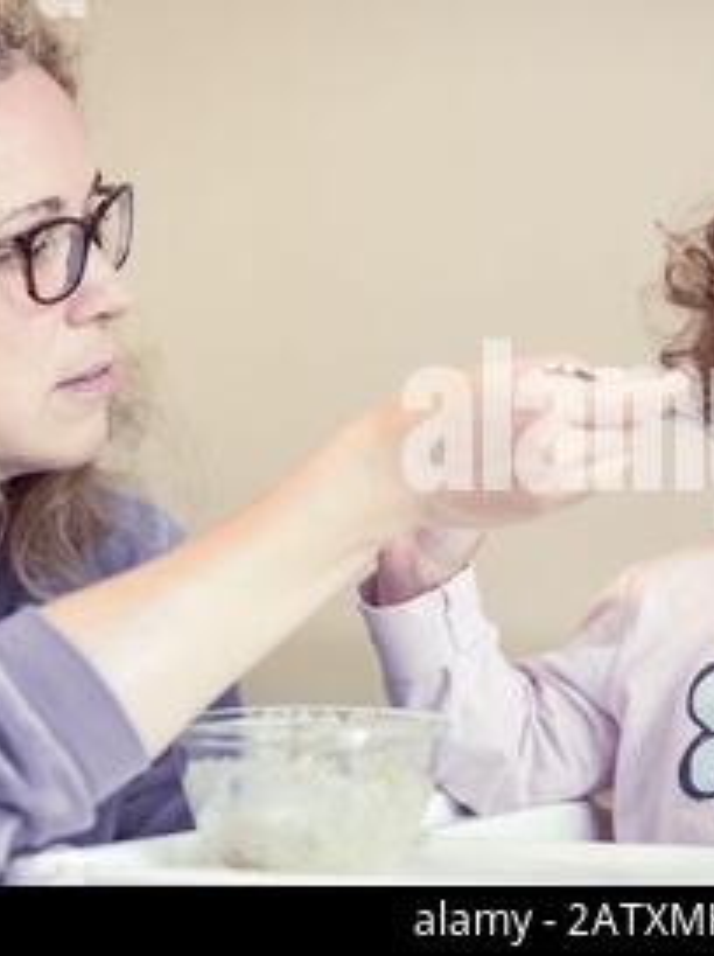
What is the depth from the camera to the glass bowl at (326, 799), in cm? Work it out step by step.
Edges: (184, 789), (435, 789)
True span parallel to the image plane ≈ 11.2 cm
Span in pixels = 435 - 184 = 251 px
Focal length ≈ 3750 px
Depth = focal length · true span / span in pixels = 3750 · 11.2 / 251 = 167.3 cm
